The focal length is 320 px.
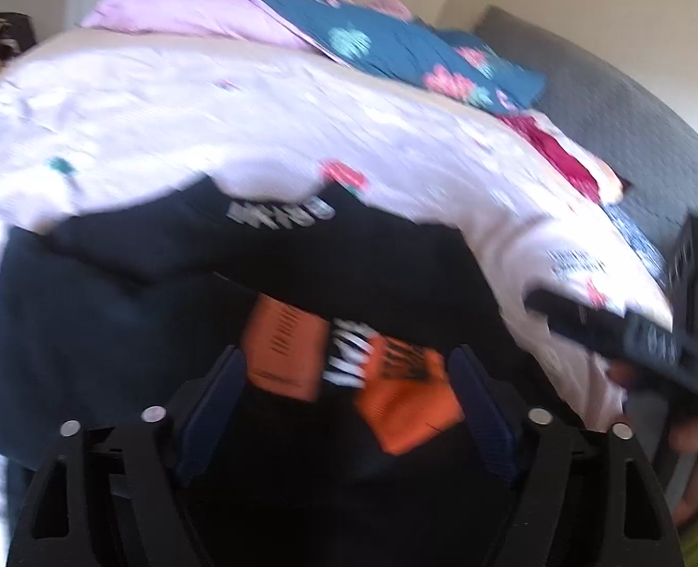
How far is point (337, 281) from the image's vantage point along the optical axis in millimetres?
239

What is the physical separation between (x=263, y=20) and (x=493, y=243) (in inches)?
36.79

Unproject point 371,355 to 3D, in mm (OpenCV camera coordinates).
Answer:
(14, 45, 197)

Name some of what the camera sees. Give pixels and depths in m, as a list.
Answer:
- dark shirt [149,334]: 0.160 m
- bed [191,111]: 0.330 m

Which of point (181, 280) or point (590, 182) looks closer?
point (181, 280)

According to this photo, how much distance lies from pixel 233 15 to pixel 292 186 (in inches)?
33.81

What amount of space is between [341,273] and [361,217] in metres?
0.08

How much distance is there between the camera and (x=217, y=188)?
0.801 ft

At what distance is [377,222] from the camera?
11.79 inches

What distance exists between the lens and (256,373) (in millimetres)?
167

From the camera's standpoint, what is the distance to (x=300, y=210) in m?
0.28

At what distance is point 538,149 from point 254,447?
51.11 inches

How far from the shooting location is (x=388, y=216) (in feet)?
1.02

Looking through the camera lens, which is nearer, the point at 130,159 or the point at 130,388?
the point at 130,388

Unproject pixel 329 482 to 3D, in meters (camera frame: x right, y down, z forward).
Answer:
(-0.010, 0.106, 0.146)

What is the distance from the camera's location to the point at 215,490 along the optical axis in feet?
0.41

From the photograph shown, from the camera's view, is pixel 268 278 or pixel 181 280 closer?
pixel 181 280

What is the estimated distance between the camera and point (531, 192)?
559mm
